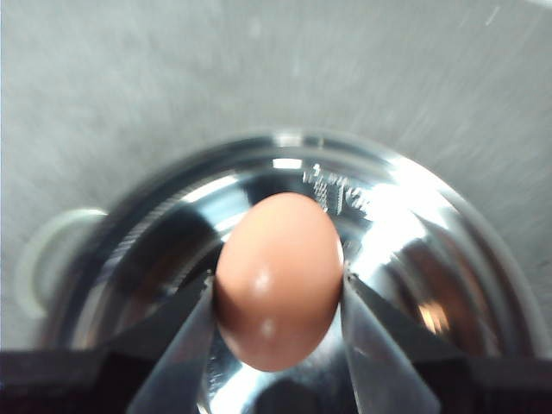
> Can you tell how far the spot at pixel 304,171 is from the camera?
The z-distance from the camera to the spot at pixel 304,171 is 223 mm.
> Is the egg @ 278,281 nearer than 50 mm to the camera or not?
no
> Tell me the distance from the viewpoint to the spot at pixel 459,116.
In this image, the depth of the spot at pixel 459,116 is roughly 373 mm.
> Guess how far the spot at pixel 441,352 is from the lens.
The spot at pixel 441,352 appears at a camera distance of 83 mm.
